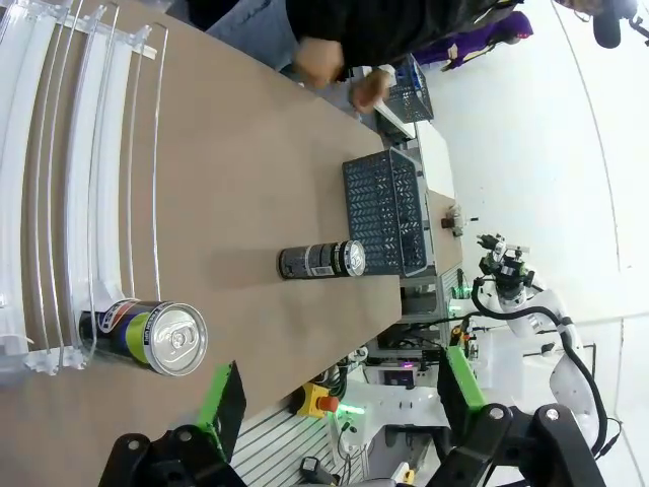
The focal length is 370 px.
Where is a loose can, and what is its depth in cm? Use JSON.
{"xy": [322, 260], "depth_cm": 55.5}
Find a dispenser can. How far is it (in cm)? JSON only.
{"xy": [147, 336], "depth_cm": 23.2}
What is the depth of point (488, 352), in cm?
295.3
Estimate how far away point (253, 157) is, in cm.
57.7
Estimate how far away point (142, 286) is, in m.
0.38
